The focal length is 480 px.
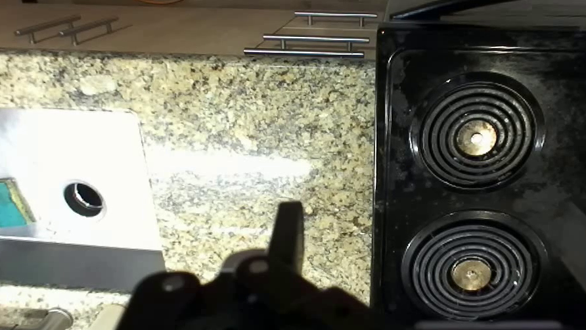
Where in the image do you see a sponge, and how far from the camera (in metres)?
[1, 202], 1.129 metres

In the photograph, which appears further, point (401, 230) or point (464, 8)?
point (401, 230)

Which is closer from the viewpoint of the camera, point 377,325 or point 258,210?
point 377,325

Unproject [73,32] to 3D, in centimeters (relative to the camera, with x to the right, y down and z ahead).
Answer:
(-38.9, -23.6, 91.6)

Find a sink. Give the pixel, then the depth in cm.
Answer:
(54, 158), 106.6 cm

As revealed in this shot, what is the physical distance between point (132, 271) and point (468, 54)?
0.812 m

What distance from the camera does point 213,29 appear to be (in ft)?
3.152

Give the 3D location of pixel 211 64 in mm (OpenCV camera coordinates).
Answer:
(-123, -153, 759)

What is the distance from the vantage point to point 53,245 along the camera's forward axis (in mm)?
1160

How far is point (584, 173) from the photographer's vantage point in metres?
0.668

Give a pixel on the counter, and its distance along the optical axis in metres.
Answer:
[251,114], 0.779 metres

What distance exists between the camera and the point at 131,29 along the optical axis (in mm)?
972

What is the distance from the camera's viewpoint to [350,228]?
83.5cm

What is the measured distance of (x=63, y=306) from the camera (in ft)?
3.413

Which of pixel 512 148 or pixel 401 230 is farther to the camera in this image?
pixel 401 230

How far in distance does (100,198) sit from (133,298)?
3.462 ft

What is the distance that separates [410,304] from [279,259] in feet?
2.494

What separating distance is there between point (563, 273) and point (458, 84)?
0.375m

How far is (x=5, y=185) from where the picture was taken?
1105 millimetres

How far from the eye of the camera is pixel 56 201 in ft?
3.655
